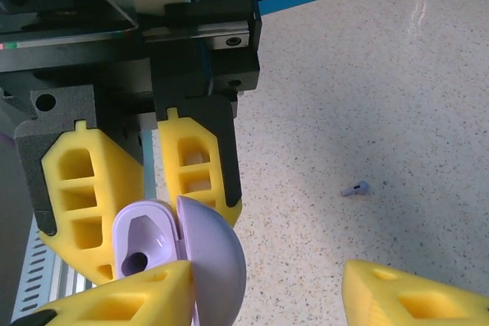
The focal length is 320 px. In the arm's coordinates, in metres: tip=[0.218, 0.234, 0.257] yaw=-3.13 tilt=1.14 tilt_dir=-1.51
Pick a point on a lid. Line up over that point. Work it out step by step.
Lid: at (212, 272)
Spot straight below the gripper: below the picture
Offset right in the picture: about -0.015 m
Offset up in the picture: about 0.000 m
Picture right, in the arm's axes = (cos(yaw), sin(yaw)) = (cos(-3.13), sin(-3.13)) = (-1.000, -0.012)
Picture up, in the arm's axes = (-sin(yaw), cos(yaw)) = (0.012, -1.000)
Move = offset right * picture right + offset up * picture up = -0.015 * (-1.000, -0.012) + 0.000 * (0.012, -1.000) = (0.015, 0.000) m
Goal = tip + move = (0.218, 0.234) + (0.015, 0.000) = (0.233, 0.234) m
Distance to move = sqrt(0.015^2 + 0.000^2) = 0.015 m
Lined up before moving (within 0.02 m)? 0.015 < 0.02, so yes
